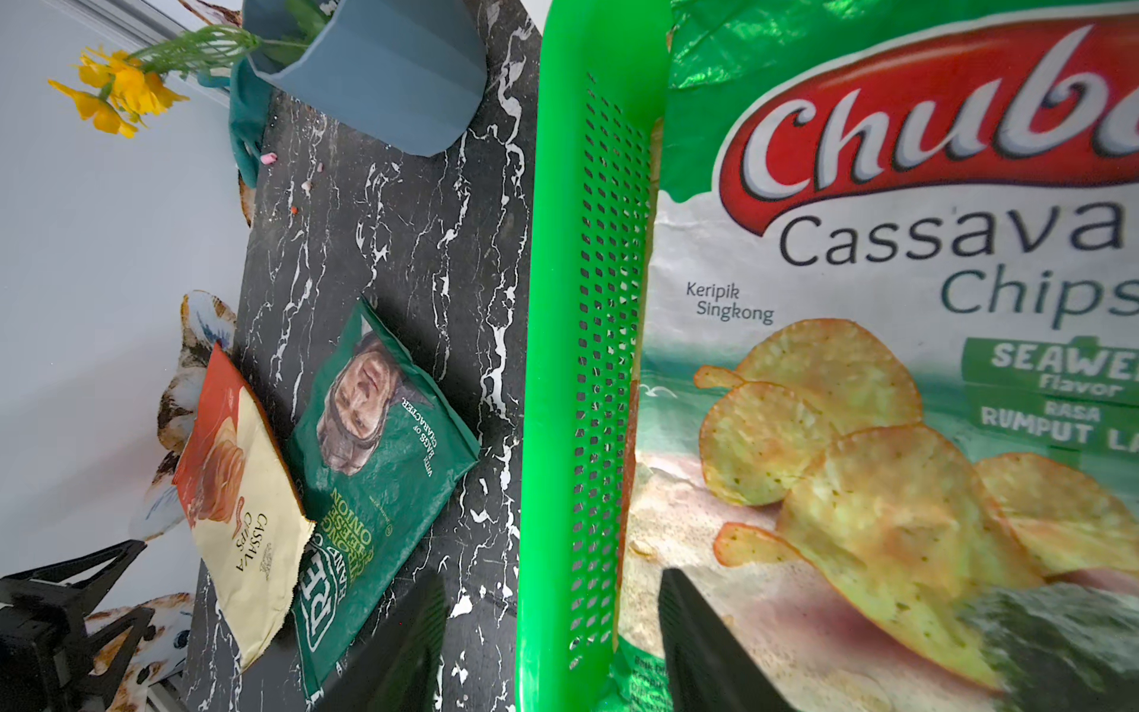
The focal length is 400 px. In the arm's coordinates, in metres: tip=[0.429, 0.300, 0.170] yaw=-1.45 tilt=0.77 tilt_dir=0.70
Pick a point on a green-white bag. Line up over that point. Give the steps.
Green-white bag: at (893, 381)
Going straight down, the gripper lands at: (634, 530)
Offset right in the picture: about 0.083 m
Offset up in the picture: about 0.049 m
Picture right, in the arm's axes = (cos(yaw), sin(yaw)) = (cos(-1.45), sin(-1.45)) = (0.121, -0.993)
Picture up, in the arm's axes = (-sin(yaw), cos(yaw)) = (0.993, 0.121)
Move = offset right * picture right + offset up * picture up = 0.083 * (0.121, -0.993) + 0.049 * (0.993, 0.121) = (0.059, -0.076) m
New position = tip + move = (0.429, 0.300) + (0.059, -0.076) = (0.488, 0.224) m
Distance to move = sqrt(0.059^2 + (-0.076)^2) = 0.096 m
Lined up before moving (within 0.02 m)? 0.096 >= 0.02, so no
